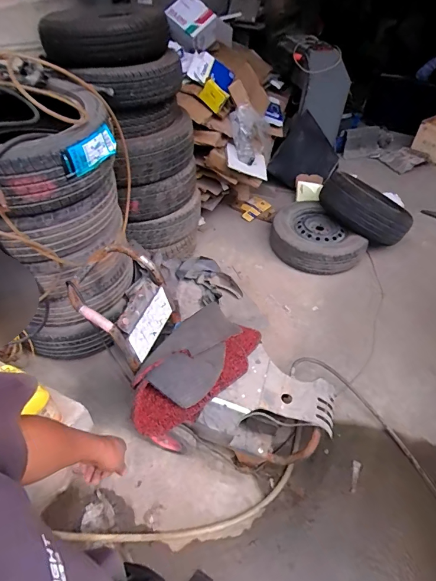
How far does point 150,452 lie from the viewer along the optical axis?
1.537m

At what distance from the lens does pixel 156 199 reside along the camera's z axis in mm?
1846

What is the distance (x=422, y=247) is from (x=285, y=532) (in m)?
1.995

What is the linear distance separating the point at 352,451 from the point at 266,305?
0.866 m

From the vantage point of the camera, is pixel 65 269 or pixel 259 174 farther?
pixel 259 174

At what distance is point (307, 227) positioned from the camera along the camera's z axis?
232.8 cm

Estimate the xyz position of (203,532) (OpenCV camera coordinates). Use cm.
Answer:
(-5.4, 91.2, 137.2)

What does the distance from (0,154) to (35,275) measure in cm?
54.2

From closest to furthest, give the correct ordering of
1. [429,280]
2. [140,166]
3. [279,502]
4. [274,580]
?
[274,580] → [279,502] → [140,166] → [429,280]

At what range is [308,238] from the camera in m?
2.275

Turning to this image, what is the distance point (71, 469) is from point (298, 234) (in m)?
1.749

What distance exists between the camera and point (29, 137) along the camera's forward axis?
1.127 metres

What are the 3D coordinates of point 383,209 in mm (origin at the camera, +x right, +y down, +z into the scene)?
(989, -481, 2177)

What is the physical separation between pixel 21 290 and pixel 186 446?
3.028 ft

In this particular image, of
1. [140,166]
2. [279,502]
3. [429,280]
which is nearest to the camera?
[279,502]

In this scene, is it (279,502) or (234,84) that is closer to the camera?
(279,502)

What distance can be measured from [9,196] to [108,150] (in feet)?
1.125

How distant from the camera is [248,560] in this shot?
1.315 metres

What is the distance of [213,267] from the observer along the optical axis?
2.058m

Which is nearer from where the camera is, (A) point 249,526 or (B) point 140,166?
(A) point 249,526

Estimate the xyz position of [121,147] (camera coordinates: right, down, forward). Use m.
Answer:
(-0.401, -0.595, 1.515)

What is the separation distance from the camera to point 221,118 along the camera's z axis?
2.057 meters

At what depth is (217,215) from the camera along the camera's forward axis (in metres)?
2.574
